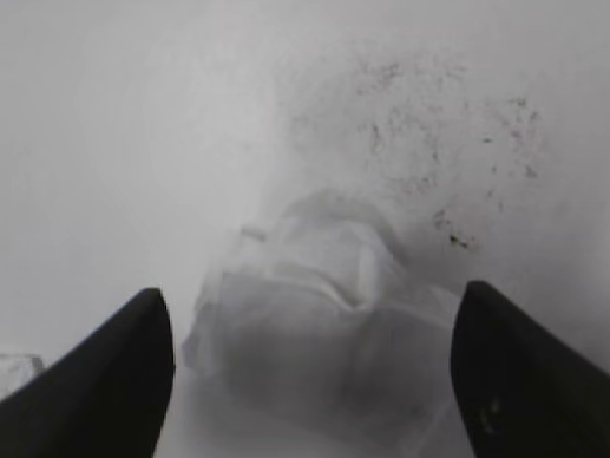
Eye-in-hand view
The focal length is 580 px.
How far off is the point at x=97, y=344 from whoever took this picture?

9.6 centimeters

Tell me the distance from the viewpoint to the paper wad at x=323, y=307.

13.3 centimeters

